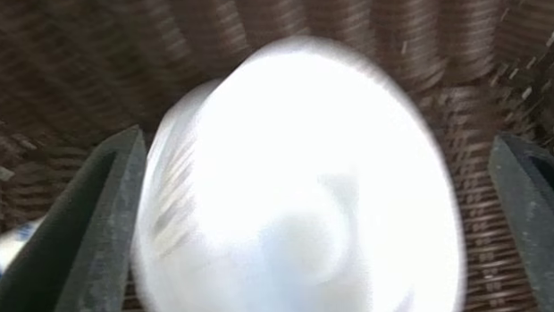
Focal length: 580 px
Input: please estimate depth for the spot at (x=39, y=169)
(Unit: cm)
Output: ~25.7 centimetres
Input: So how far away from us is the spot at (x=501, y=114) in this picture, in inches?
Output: ~9.3 inches
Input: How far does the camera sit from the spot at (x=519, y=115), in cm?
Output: ~23.4 centimetres
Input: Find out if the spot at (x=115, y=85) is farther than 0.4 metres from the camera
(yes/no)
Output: no
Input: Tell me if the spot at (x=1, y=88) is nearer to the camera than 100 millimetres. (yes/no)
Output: no
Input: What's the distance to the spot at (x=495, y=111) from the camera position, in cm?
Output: ~23.6 centimetres
